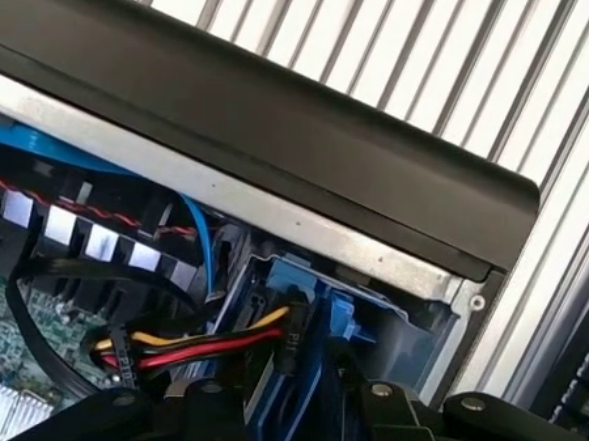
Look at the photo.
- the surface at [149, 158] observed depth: 15.4 cm
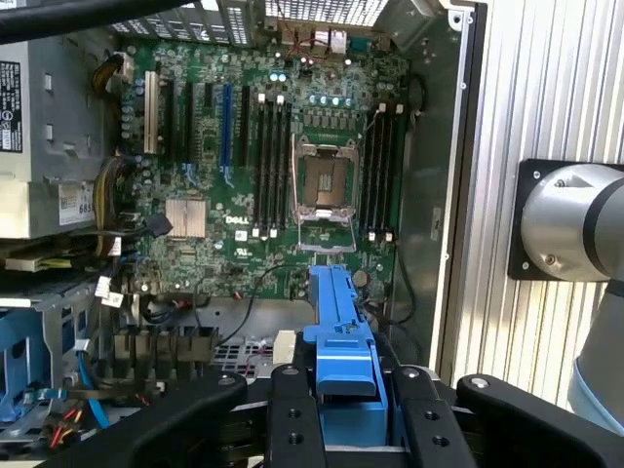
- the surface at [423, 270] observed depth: 37.2 cm
